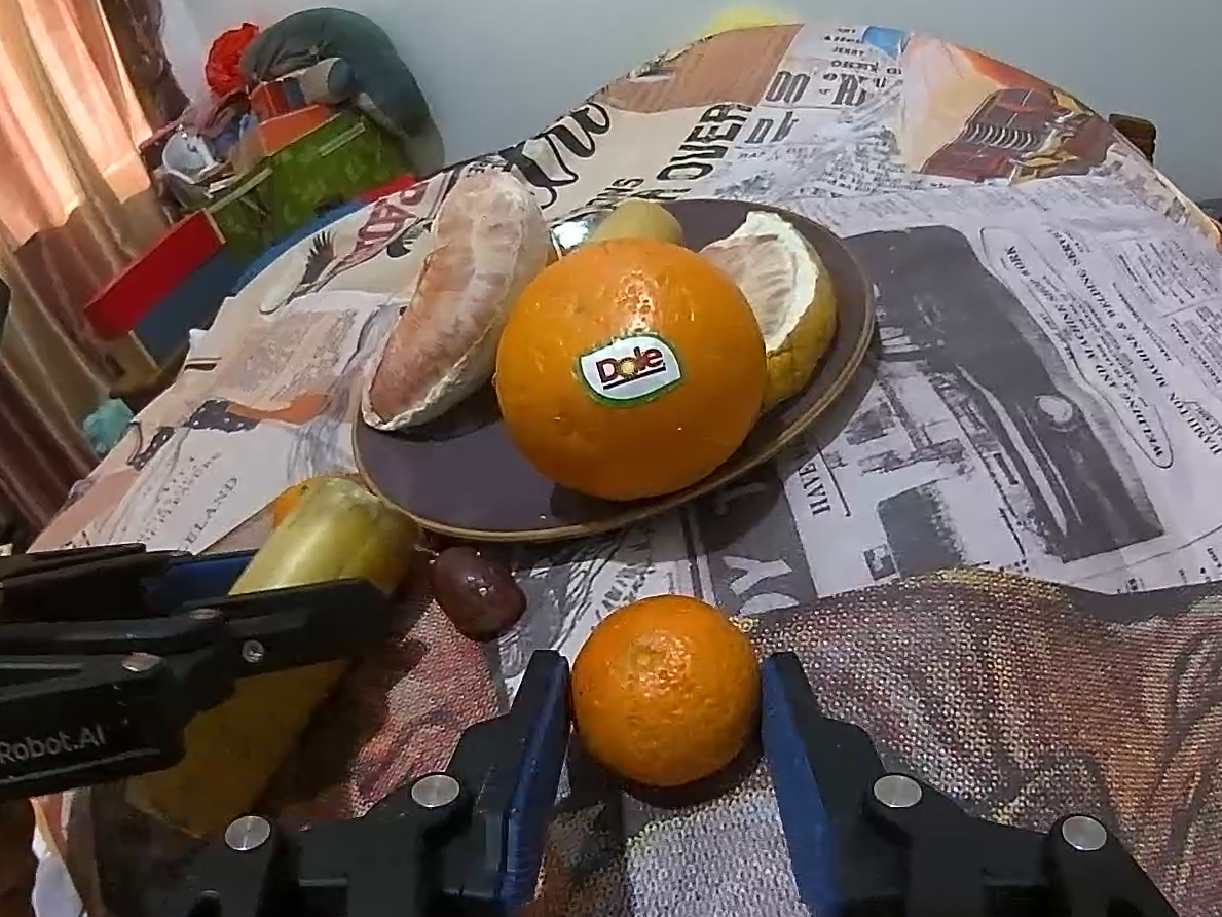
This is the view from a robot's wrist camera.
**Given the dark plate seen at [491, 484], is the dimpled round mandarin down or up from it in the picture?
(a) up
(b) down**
b

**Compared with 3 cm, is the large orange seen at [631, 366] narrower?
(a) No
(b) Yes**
a

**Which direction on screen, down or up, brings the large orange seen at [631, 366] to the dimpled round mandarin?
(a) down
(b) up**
a

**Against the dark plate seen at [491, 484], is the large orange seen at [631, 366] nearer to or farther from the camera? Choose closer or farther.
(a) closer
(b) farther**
a

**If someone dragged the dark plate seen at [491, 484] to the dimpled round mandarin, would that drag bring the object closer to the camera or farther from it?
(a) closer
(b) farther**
a

